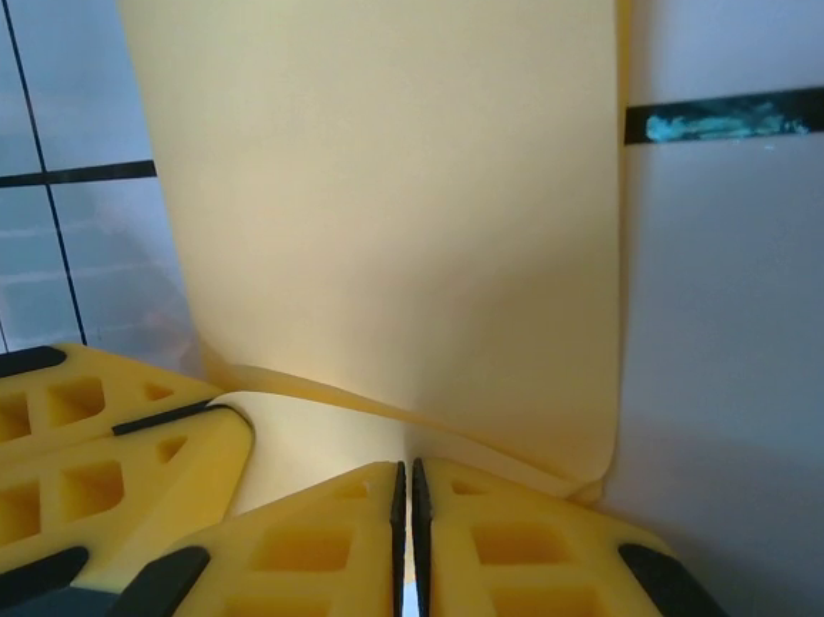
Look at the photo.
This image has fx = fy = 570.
**Question:** wrist camera: gripper needs up or down to point at the yellow paper @ (382,117)? Answer in a sentence.
**Answer:** To point right at the yellow paper @ (382,117), the image-frame shift for the gripper is up.

**Question:** Estimate the left/right move needed to align the gripper with the yellow paper @ (382,117). Answer in a sentence.
**Answer:** In the left-right direction, the yellow paper @ (382,117) is displaced from the claw by 0.5cm left.

**Question:** How far is it, along the gripper's heading, from the fingertips to the yellow paper @ (382,117)? Answer in a sentence.
**Answer:** The remaining forward travel before the fingers are even with the yellow paper @ (382,117) is 1.4cm.

